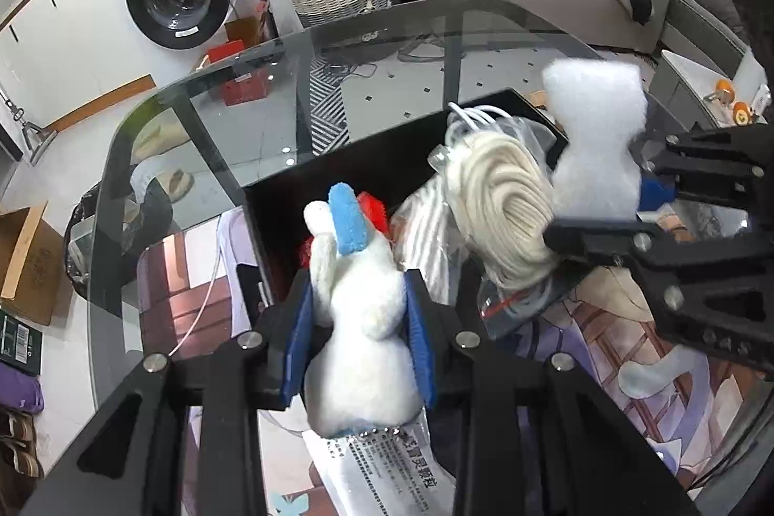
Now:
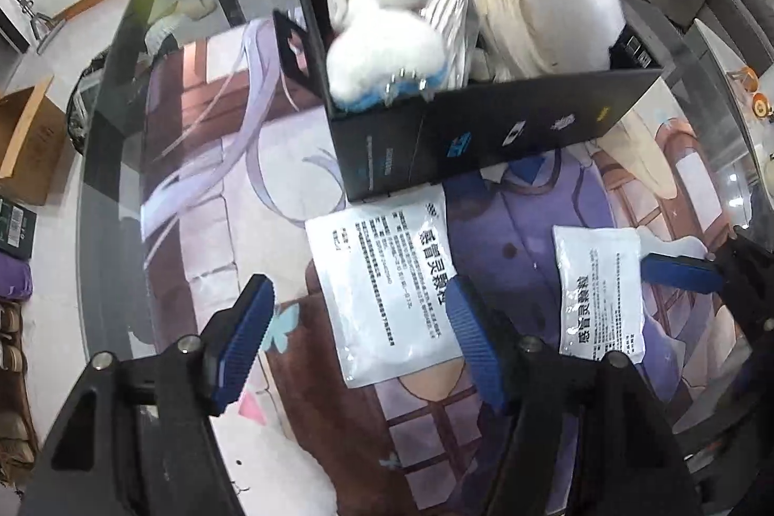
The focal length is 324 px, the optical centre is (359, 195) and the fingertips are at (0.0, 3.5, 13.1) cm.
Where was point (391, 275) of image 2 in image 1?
[381, 472]
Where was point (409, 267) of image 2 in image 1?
[396, 465]
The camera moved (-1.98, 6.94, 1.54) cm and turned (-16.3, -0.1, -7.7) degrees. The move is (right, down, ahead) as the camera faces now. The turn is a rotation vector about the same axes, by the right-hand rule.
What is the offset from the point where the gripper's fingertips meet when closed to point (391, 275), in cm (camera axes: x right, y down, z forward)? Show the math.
In image 1: (381, 472)
Lens distortion: too large to triangulate
Depth by eye ≈ 14.2 cm
Right of the camera = (x - centre x) × depth / focal length = (391 - 359) × 14.2 / 324 = 1.4 cm
Down from the camera = (y - centre y) × depth / focal length = (275 - 195) × 14.2 / 324 = 3.5 cm
Offset = (right, down, depth) - fingertips = (1.4, 3.5, 14.2) - (0.0, 3.5, 13.1) = (1.4, 0.0, 1.1) cm
Between the fingers? maybe
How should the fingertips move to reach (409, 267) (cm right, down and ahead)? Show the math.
In image 1: (396, 465)
Lens distortion: too large to triangulate
Depth by eye ≈ 14.3 cm
Right of the camera = (x - centre x) × depth / focal length = (409 - 359) × 14.3 / 324 = 2.2 cm
Down from the camera = (y - centre y) × depth / focal length = (267 - 195) × 14.3 / 324 = 3.2 cm
Offset = (right, down, depth) - fingertips = (2.2, 3.2, 14.3) - (0.0, 3.5, 13.1) = (2.2, -0.3, 1.2) cm
Between the fingers? maybe
